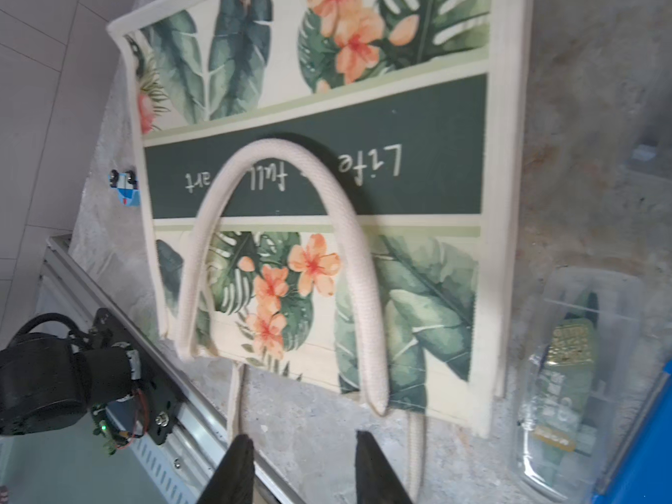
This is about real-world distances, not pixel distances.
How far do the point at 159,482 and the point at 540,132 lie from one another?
519 mm

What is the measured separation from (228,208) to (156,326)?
0.879ft

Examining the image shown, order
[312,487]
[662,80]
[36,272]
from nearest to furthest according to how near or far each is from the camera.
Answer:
[662,80], [312,487], [36,272]

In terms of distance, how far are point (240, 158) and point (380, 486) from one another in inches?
7.46

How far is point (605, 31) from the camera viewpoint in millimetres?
230

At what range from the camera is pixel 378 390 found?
0.195 meters

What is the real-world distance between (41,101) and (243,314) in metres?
0.519

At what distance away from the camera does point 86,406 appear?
13.30 inches

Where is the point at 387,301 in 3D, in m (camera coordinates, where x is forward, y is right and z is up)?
(0.193, 0.028, -0.026)

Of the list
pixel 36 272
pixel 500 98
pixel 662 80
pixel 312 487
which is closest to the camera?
pixel 500 98

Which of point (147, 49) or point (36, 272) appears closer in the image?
point (147, 49)

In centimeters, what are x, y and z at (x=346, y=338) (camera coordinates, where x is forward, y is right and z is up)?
(20.9, 0.5, -5.0)

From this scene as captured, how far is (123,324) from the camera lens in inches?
17.55

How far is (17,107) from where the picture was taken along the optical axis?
1.486ft

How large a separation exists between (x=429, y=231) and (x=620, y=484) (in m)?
0.182

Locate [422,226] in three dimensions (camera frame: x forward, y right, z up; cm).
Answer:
(17.6, 4.3, 1.2)

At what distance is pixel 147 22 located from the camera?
9.07 inches

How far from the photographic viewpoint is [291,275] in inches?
8.73

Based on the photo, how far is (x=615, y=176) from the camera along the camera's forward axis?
0.735 ft

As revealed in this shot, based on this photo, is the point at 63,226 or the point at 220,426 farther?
the point at 63,226

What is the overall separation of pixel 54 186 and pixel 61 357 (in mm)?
351

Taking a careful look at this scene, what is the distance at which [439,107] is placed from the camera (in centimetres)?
16.0
